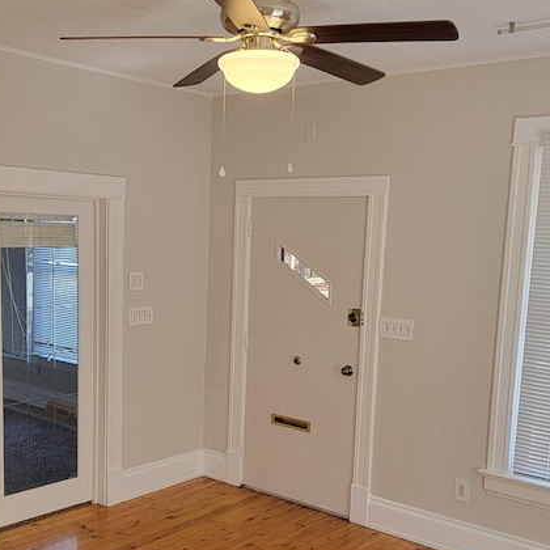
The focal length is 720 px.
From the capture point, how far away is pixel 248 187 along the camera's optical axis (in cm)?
497

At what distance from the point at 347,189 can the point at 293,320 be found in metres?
0.92

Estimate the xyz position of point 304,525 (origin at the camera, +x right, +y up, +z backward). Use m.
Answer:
(0.18, -1.56, -4.42)

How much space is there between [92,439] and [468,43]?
319cm

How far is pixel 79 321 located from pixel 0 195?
0.92 m

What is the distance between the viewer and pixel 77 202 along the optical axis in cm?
444

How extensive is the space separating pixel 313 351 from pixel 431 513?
48.2 inches

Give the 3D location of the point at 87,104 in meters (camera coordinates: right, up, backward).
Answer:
(-1.13, 1.02, -4.37)

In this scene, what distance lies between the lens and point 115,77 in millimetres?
4507

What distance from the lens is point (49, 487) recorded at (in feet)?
14.4

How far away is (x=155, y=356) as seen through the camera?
16.0ft

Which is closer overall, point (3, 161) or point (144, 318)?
point (3, 161)

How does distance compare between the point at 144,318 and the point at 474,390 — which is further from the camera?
the point at 144,318

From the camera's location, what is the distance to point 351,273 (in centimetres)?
450

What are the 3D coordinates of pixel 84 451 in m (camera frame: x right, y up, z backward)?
(-1.24, -1.15, -4.58)

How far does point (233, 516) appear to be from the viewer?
14.8 feet

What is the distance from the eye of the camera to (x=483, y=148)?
4.00 meters

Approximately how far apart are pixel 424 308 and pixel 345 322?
1.81 feet

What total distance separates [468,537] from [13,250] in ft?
10.1

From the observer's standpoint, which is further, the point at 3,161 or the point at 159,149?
the point at 159,149

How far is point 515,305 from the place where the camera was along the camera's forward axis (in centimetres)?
387
